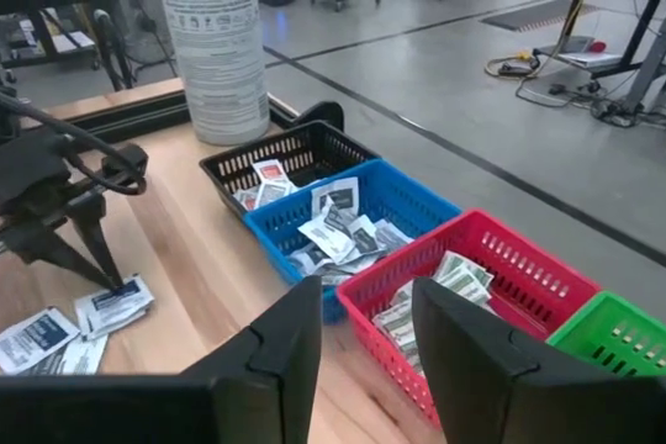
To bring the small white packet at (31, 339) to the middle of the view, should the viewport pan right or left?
Left.
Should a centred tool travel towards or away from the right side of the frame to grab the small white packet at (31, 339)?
Away from.
